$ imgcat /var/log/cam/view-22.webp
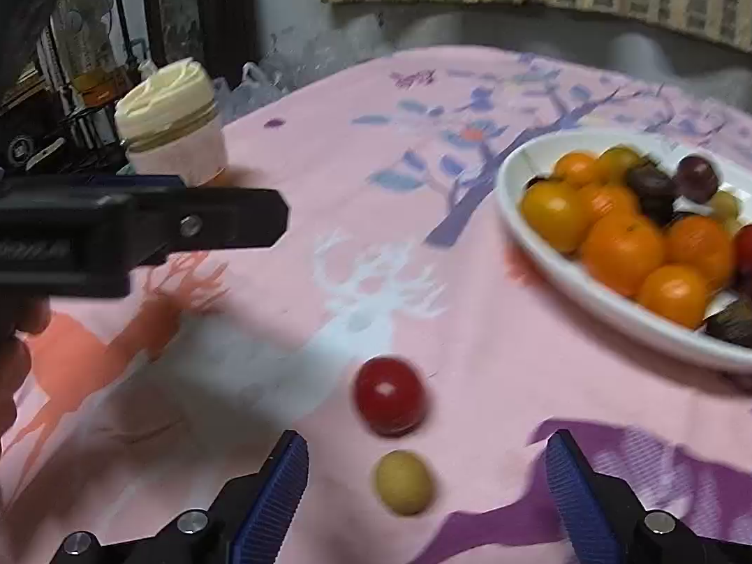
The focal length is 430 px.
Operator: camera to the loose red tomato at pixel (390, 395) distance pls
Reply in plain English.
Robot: The image puts the loose red tomato at pixel (390, 395) at a depth of 163 mm.
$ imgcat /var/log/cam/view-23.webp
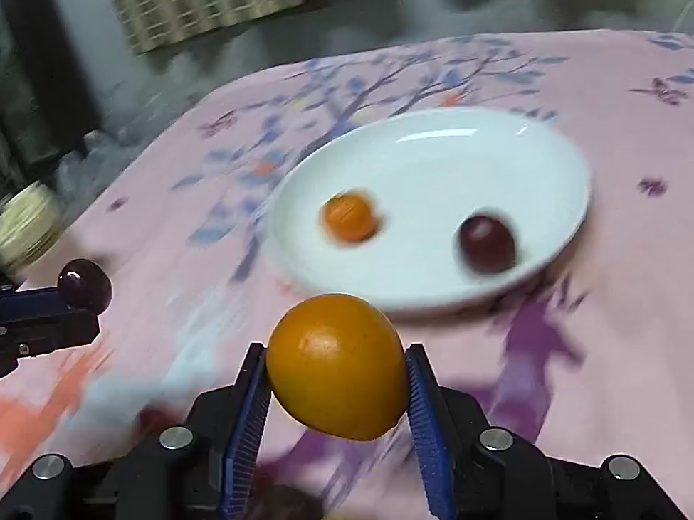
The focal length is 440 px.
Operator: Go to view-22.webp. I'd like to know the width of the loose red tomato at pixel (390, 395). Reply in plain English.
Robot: The width across the loose red tomato at pixel (390, 395) works out to 29 mm.
